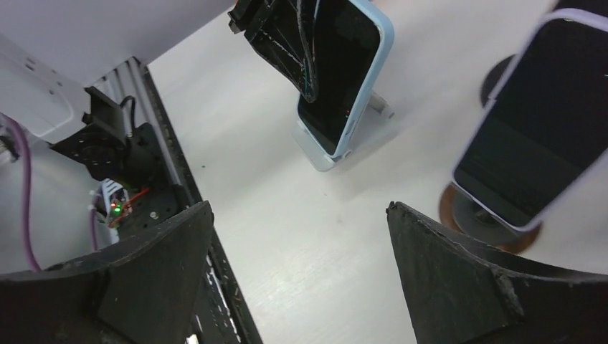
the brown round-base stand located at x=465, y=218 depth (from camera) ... 31.4 centimetres
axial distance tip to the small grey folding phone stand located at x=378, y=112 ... 19.9 centimetres
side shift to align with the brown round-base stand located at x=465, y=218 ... 16.8 centimetres to the right
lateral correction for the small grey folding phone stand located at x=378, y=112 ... right
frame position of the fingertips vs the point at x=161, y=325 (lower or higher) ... higher
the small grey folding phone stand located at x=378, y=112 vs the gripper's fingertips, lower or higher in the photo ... higher
